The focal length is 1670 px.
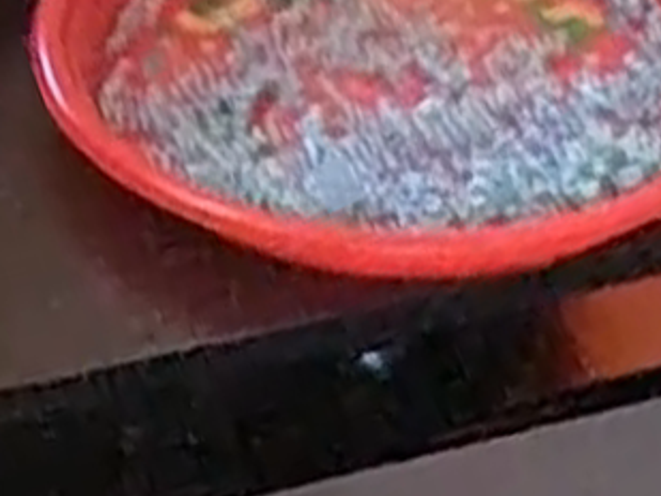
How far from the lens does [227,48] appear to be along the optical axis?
61.9 cm

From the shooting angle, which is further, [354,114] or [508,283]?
[354,114]

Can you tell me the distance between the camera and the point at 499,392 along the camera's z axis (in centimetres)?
54.6

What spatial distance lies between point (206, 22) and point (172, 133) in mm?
80

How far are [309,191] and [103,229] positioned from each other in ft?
0.219

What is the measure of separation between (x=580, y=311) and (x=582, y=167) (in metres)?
0.048

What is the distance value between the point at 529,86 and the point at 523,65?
0.56 inches

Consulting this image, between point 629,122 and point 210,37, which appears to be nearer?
point 629,122

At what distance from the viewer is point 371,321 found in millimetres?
507

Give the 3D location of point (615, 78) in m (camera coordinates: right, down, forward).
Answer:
(0.100, -0.060, 0.583)

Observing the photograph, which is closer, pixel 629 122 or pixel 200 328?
pixel 200 328

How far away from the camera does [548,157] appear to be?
1.796ft

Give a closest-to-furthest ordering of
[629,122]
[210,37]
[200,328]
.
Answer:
[200,328]
[629,122]
[210,37]

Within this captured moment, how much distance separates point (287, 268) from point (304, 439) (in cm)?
7.7

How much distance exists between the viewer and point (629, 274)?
0.528 metres

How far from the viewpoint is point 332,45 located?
2.013ft

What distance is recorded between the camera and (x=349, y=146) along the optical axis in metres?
0.559

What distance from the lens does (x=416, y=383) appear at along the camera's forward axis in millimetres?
537

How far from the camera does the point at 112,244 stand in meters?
0.491

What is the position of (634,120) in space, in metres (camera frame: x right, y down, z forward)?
(0.104, -0.044, 0.566)

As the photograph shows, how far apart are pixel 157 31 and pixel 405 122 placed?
11.5 cm

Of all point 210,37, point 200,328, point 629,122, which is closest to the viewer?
point 200,328

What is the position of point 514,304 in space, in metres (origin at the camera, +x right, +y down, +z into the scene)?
(0.058, 0.018, 0.522)
